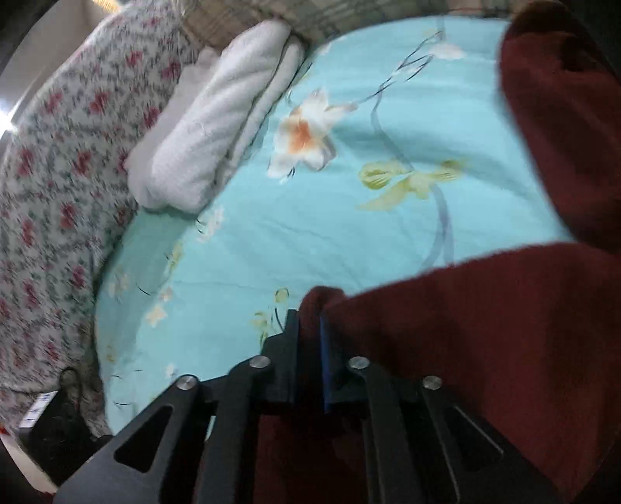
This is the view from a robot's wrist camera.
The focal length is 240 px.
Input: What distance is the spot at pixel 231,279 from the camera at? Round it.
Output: 7 inches from the camera.
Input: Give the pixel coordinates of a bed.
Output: 349,217
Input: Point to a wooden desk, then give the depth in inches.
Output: I can't find the wooden desk in this picture.
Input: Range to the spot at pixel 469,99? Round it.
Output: It's roughly 4 inches from the lens.
